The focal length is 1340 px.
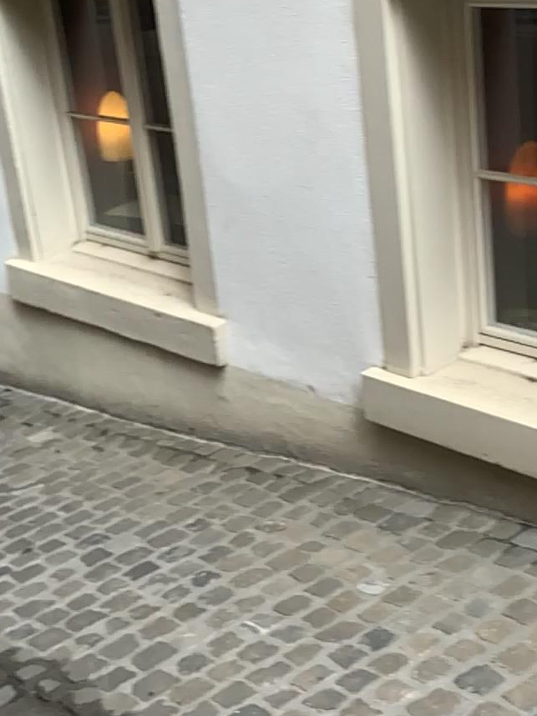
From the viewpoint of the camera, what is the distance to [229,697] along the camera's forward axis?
9.63 feet

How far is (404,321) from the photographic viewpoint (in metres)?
3.63

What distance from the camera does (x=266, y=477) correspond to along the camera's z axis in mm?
4113

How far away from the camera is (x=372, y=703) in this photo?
9.19 feet

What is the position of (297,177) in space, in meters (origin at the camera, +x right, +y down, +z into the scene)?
(0.09, -0.52, 3.87)

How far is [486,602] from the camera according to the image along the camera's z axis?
3.11 metres

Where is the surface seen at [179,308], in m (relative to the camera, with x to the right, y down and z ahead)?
(-0.30, -0.17, 4.59)

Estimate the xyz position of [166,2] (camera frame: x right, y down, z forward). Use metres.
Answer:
(-0.31, -1.10, 4.17)

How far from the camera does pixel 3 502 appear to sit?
436 cm

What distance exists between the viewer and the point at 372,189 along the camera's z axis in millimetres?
3565

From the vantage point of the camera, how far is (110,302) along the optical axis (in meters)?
4.97

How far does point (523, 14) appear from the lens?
3.60m
